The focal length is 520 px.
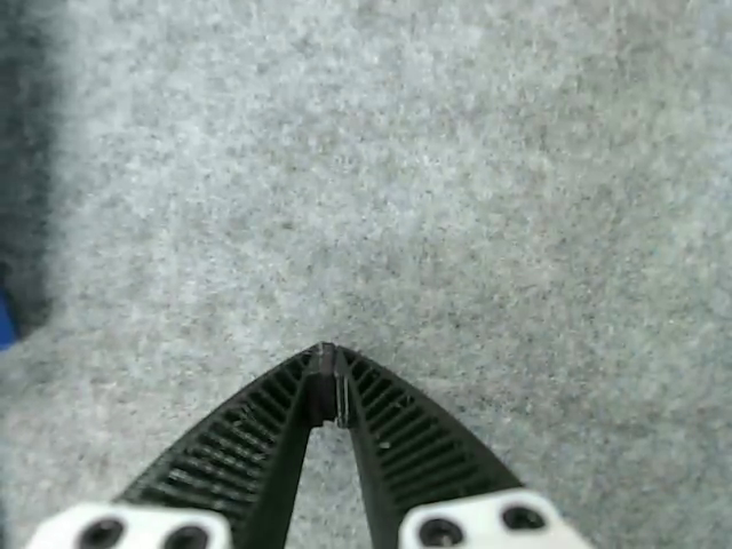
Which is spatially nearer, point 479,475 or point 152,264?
point 479,475

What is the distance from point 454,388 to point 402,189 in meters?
0.050

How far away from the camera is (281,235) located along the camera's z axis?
4.95 inches

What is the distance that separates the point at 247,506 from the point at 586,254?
0.313ft

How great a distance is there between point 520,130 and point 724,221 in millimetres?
55

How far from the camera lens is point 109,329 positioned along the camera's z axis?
0.126m

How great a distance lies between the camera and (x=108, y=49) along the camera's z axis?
0.124 meters

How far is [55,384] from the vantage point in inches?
4.98

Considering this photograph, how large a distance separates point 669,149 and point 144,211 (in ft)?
0.418

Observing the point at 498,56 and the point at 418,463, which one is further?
the point at 498,56

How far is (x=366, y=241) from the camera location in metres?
0.126

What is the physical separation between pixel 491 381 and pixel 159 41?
0.374 feet

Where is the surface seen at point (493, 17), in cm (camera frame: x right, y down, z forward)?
(3.3, -6.0, 12.5)

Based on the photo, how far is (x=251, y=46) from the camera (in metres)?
0.124

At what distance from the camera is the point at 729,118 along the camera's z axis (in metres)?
0.127

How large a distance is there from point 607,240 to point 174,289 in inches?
4.16

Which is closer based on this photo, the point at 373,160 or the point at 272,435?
the point at 272,435

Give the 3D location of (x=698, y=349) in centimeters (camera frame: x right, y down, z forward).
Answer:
(8.5, 2.0, 12.8)

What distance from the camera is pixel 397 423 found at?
0.097 m

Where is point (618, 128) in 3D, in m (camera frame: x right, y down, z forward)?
(0.064, -0.034, 0.126)

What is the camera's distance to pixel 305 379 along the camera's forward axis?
11.0 centimetres
